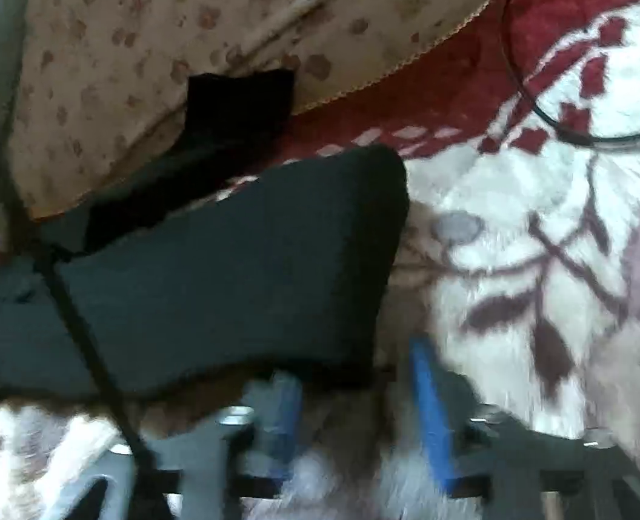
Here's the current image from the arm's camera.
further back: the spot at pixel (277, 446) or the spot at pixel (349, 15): the spot at pixel (349, 15)
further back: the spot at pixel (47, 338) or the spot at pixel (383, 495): the spot at pixel (47, 338)
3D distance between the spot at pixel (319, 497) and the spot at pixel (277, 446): 5.2 centimeters
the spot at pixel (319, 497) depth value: 10.9 centimeters
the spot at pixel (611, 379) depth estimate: 10.2 centimeters
